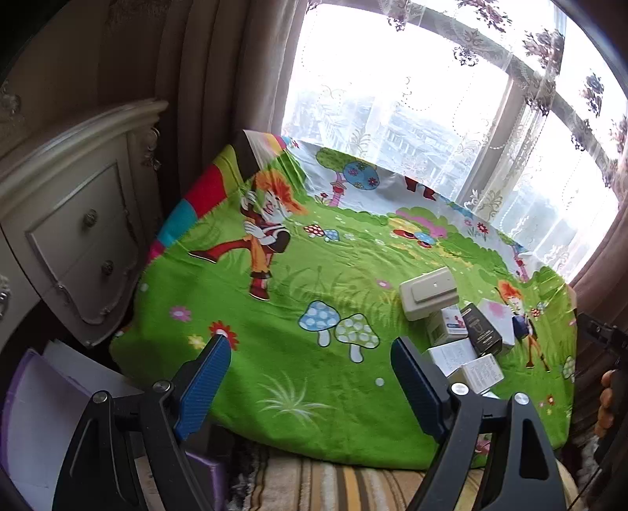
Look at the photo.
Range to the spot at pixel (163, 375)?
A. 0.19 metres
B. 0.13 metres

A

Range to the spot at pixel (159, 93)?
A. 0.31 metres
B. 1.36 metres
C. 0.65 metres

A

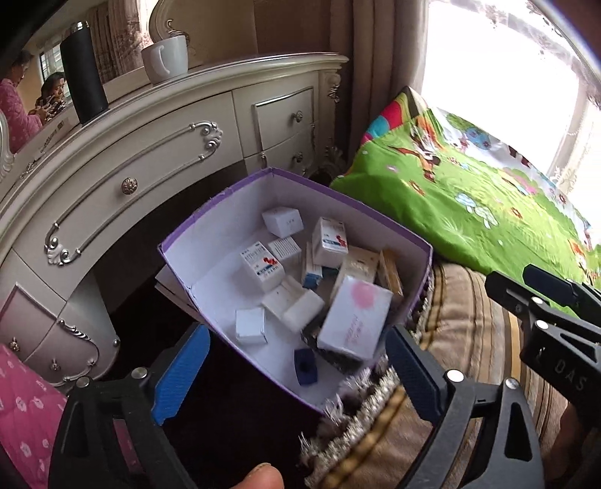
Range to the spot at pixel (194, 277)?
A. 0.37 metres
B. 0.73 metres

A

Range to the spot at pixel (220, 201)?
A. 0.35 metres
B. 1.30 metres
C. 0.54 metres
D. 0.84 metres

A

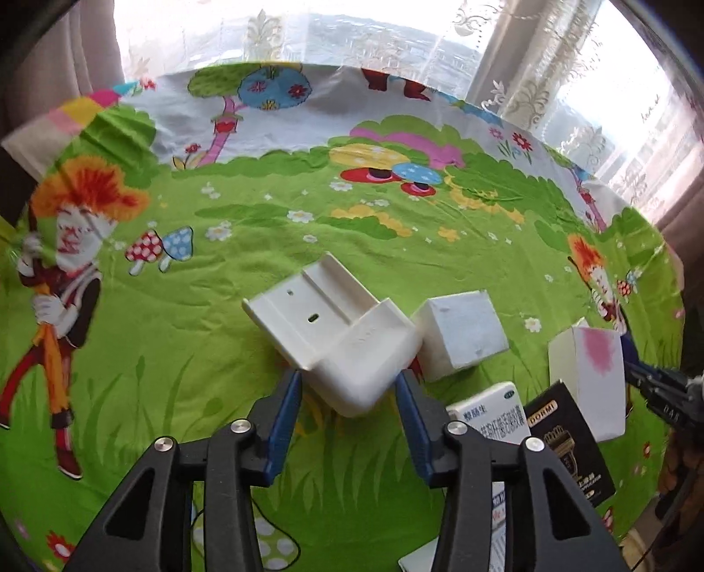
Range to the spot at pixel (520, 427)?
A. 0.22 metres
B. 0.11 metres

B

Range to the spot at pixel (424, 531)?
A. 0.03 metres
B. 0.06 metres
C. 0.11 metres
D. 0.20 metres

C

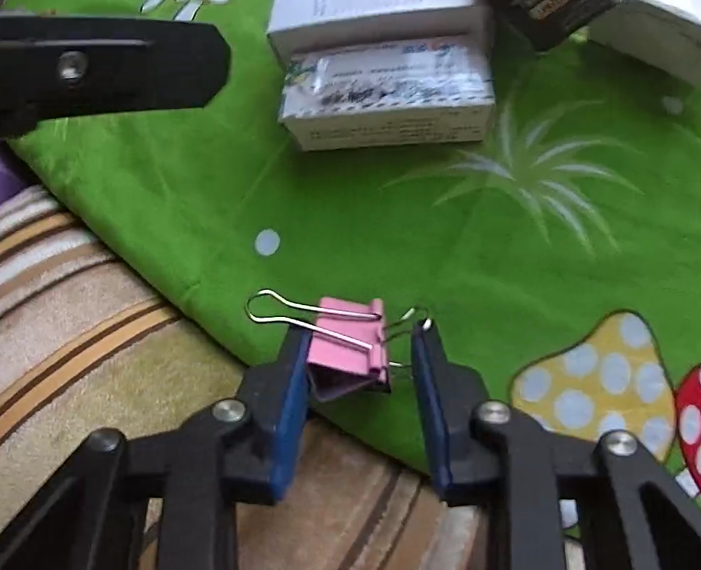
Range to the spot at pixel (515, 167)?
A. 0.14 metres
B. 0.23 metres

A

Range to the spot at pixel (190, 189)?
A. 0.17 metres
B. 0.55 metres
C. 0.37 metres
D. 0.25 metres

A

